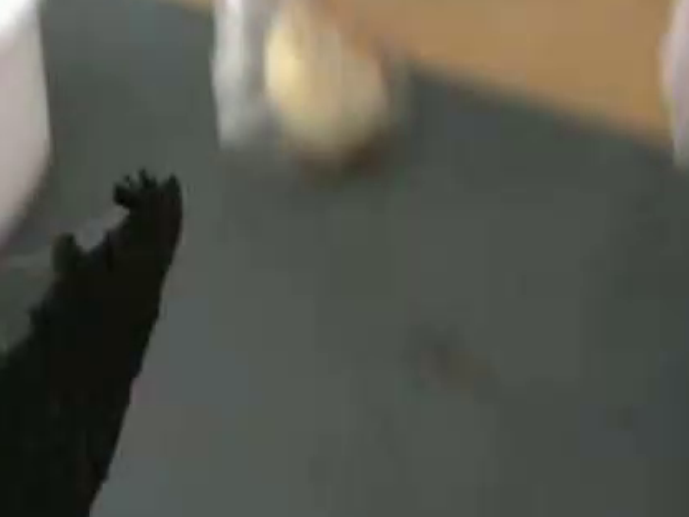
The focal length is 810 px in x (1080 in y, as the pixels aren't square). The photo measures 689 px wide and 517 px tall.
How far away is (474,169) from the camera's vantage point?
0.49m

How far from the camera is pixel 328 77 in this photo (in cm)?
46.6

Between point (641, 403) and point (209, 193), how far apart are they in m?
0.26

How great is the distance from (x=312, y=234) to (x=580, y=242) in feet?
0.49

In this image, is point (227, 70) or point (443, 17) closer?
point (227, 70)

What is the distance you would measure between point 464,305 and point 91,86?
0.989 ft

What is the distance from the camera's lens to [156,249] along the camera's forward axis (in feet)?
0.39

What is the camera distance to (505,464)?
0.36 m

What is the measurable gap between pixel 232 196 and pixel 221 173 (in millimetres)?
21

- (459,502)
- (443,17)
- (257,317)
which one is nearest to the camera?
(459,502)

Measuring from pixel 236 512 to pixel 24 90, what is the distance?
0.768 feet

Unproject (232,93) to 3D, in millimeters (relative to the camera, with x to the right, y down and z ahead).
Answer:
(-62, -71, 481)

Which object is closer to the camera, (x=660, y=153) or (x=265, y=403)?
(x=265, y=403)

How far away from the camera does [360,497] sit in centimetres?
35.6

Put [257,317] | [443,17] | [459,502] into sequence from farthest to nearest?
1. [443,17]
2. [257,317]
3. [459,502]

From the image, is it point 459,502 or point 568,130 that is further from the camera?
point 568,130

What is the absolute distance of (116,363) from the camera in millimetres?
106

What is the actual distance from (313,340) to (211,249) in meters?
0.08

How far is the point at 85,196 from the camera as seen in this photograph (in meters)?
0.50

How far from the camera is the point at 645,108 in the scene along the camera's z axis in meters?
0.52

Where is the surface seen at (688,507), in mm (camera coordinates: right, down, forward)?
(146, 80, 334)

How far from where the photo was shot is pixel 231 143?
522 mm

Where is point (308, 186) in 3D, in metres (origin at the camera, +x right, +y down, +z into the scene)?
(-0.019, -0.032, 0.490)
